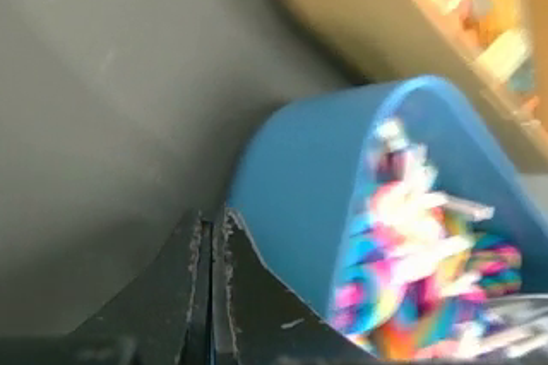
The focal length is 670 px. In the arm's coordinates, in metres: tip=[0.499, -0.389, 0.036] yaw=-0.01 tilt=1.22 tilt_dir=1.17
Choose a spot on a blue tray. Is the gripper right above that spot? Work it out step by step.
Blue tray: pixel (303, 180)
Where the gripper would land: (211, 226)
Error right in the image: about 0.009 m
Error up in the image: about 0.009 m
Image right, in the arm's axes = (cos(yaw), sin(yaw)) = (cos(-0.01), sin(-0.01)) = (1.000, -0.010)
Image up, in the arm's axes = (-sin(yaw), cos(yaw)) = (0.010, 1.000)
Move = error right * image right + error up * image up = 0.009 * (1.000, -0.010) + 0.009 * (0.010, 1.000) = (0.009, 0.009) m
Target = tip + move = (0.499, -0.389) + (0.009, 0.009) = (0.508, -0.380) m
Distance to move = sqrt(0.009^2 + 0.009^2) = 0.013 m
Lined up (within 0.02 m)? 0.013 < 0.02, so yes
